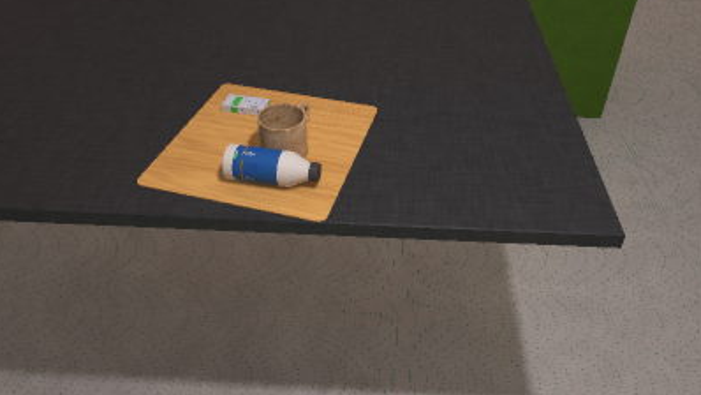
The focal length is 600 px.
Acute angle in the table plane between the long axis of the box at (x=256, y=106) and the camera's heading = 77 deg
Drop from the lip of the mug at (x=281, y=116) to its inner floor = 7 centimetres
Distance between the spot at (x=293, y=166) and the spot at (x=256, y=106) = 23 centimetres
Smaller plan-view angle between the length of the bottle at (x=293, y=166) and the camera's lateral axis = 12 deg
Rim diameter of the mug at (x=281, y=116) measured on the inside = 7 centimetres
